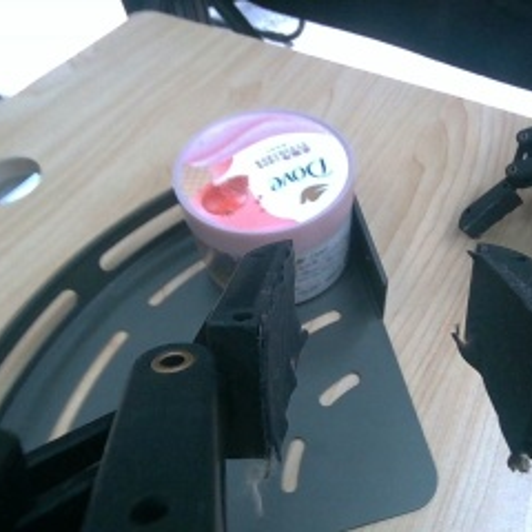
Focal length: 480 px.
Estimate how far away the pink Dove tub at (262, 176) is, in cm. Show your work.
Actual span: about 8.5 cm
Opposite edges: (182, 207), (351, 207)
Span in pixels = 351 - 182 = 169 px
Depth = focal length * actual span / span in pixels = 480 * 8.5 / 169 = 24.1 cm
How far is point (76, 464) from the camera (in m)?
0.07
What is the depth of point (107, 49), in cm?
45.8
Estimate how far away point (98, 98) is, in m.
0.41
